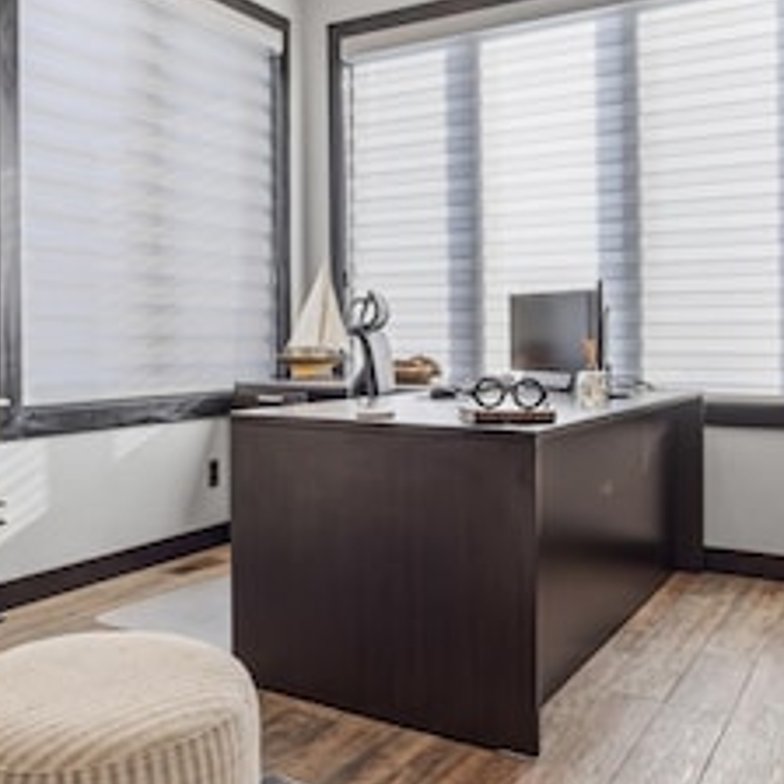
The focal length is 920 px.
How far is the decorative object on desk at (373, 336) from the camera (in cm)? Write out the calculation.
Edge pixels: (366, 289), (374, 397)
Real size ~ 38.1 cm
Apparent size = sqrt((374 - 366)**2 + (397 - 289)**2) = 108 px
Distance = focal length * real size / apparent size = 920 * 38.1 / 108 = 324.6 cm
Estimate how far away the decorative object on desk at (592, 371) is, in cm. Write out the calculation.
Edge pixels: (588, 338), (593, 409)
Real size ~ 23.0 cm
Apparent size = sqrt((593 - 588)**2 + (409 - 338)**2) = 71 px
Distance = focal length * real size / apparent size = 920 * 23.0 / 71 = 298.0 cm
